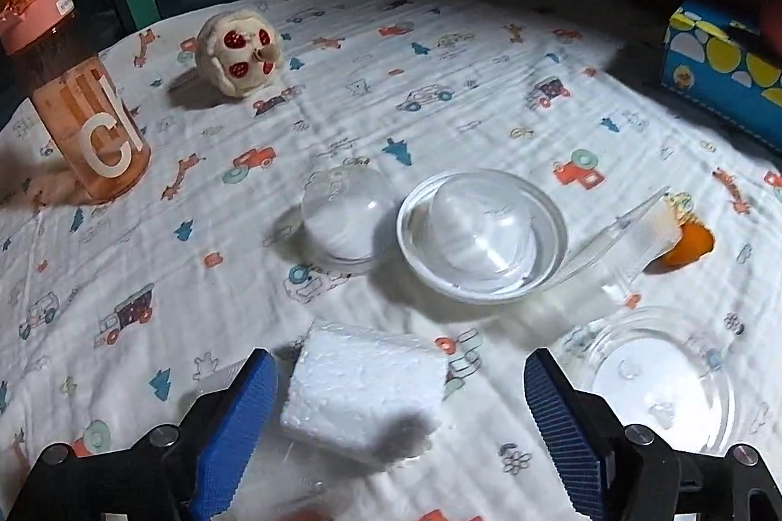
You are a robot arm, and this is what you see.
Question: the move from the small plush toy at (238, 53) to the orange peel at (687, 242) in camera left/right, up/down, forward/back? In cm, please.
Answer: Right: 31.0 cm; down: 17.0 cm; back: 11.8 cm

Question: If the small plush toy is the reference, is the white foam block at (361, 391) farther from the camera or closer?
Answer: Closer

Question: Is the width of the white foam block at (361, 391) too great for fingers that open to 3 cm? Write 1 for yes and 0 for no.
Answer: 1

